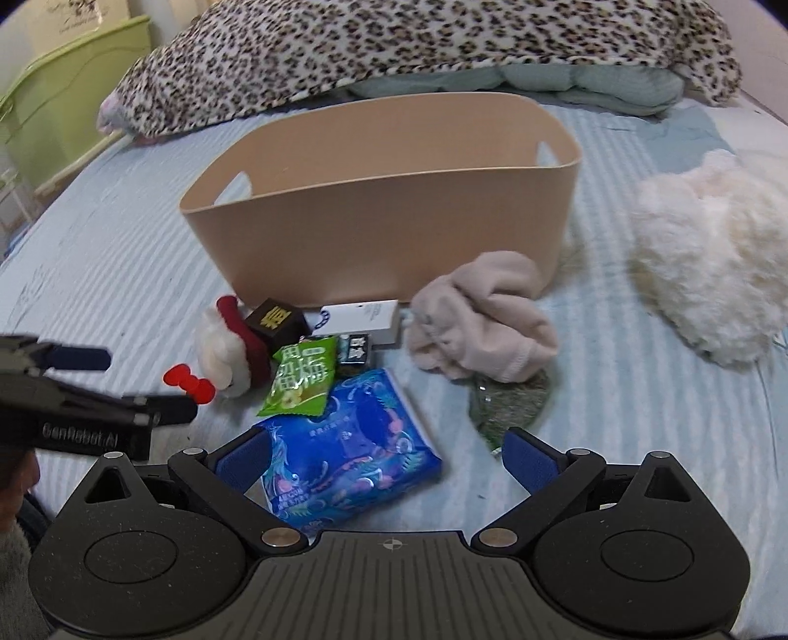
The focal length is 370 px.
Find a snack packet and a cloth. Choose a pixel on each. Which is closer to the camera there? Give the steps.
Snack packet: pixel (300, 379), depth ≈ 21.5 cm
Cloth: pixel (483, 320), depth ≈ 19.1 cm
Depths: 19.1 < 21.5
Closer to the camera: cloth
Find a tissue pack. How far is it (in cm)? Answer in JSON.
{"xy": [340, 452], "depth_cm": 18.5}
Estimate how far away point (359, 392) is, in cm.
20.6
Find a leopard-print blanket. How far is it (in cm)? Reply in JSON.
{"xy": [419, 44], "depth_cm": 47.9}
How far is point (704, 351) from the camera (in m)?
0.22
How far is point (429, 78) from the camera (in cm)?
55.2
